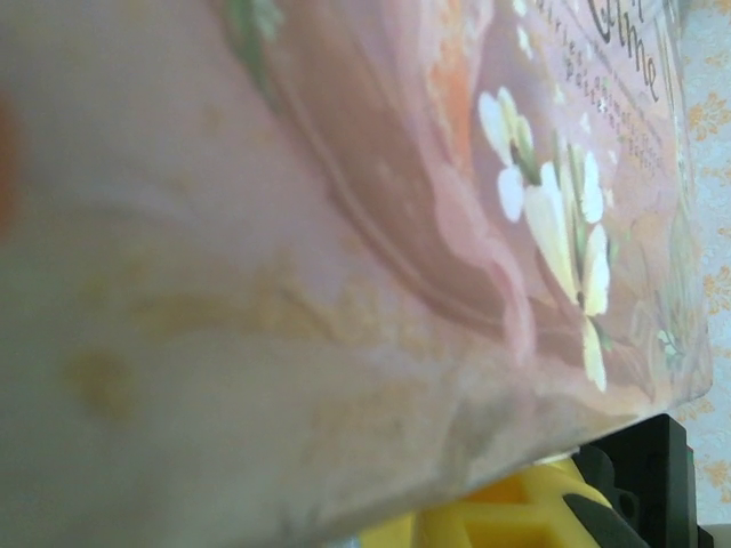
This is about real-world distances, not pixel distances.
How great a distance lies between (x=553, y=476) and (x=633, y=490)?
3.66 inches

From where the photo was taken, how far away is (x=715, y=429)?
1.735 ft

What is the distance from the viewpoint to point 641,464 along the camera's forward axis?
5.42 inches

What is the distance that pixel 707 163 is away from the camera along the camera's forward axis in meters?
0.560

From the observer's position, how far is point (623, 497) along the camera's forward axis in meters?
0.128

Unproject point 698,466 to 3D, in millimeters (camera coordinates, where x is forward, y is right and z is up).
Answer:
(534, 407, -230)

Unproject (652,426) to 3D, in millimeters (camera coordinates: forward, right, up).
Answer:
(142, 94, -48)

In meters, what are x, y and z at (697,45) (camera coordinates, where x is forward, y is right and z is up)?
(0.579, 0.438, 0.299)

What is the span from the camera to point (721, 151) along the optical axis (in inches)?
21.72

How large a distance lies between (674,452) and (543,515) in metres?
0.109

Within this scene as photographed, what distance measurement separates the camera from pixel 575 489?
6.4 cm

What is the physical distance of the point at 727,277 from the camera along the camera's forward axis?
0.537m

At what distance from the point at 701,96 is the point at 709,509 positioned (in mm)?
507

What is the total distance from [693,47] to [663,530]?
686 mm

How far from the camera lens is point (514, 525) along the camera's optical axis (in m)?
0.058

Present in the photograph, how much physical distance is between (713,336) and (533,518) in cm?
63.1

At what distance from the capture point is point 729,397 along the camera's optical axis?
0.525 metres
